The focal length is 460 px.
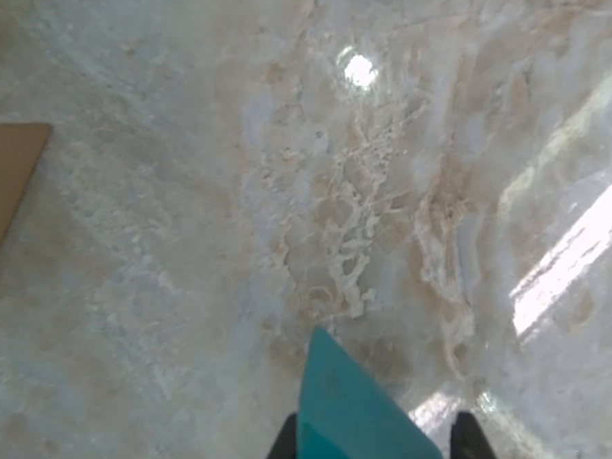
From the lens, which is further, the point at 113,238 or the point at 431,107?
the point at 113,238

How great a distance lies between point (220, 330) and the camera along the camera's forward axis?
13.4cm

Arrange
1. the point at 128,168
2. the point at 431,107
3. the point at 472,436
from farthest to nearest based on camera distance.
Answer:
the point at 128,168
the point at 431,107
the point at 472,436

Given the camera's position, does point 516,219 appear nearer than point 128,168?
Yes

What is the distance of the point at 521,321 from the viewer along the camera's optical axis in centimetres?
11.4

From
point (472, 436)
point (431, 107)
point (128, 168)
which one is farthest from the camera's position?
point (128, 168)

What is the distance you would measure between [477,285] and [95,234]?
10.2cm

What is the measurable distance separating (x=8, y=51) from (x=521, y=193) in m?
0.136

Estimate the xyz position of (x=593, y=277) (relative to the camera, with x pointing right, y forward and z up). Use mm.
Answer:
(72, 107, -12)

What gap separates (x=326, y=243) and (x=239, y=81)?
0.044 meters

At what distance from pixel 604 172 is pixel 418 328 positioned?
59 mm

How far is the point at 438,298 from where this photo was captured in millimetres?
118

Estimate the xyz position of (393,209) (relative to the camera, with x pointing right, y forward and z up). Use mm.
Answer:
(23, 115, 5)

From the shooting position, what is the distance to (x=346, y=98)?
11.2 cm

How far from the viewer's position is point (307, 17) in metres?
0.110

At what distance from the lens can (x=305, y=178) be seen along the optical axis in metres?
0.119

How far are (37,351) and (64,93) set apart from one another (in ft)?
0.223

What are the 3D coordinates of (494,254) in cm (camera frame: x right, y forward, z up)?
(4.8, 11.2, -0.6)

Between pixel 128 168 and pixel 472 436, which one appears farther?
pixel 128 168

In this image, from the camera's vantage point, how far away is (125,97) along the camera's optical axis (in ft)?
0.410

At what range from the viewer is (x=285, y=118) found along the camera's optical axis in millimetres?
116

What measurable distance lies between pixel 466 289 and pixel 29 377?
124mm

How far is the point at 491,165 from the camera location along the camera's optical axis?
4.22 inches
